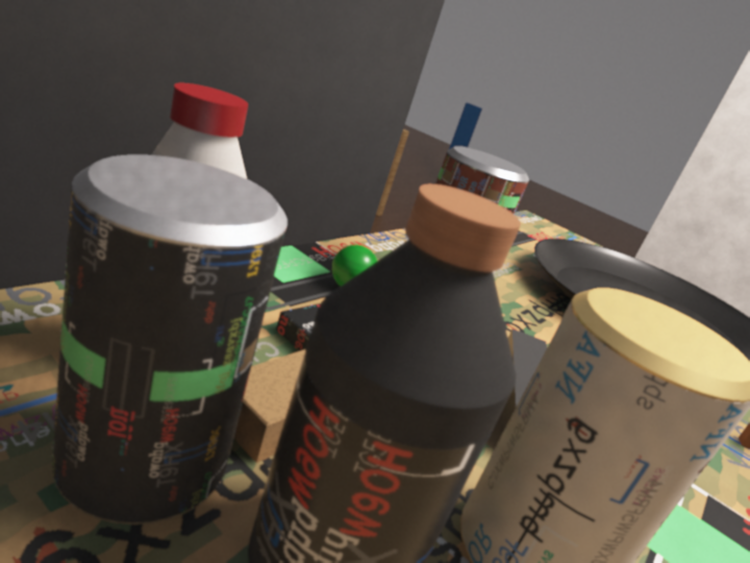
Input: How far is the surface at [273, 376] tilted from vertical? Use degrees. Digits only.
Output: 90
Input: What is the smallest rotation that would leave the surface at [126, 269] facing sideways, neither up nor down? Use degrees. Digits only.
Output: 0
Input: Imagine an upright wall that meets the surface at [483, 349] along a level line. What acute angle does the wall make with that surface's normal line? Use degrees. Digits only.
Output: 56
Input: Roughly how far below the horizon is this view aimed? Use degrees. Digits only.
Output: 24
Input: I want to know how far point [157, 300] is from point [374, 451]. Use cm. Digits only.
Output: 7.5
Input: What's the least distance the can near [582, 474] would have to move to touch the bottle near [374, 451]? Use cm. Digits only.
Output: 2.5
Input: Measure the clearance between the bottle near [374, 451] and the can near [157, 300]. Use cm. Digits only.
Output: 2.0
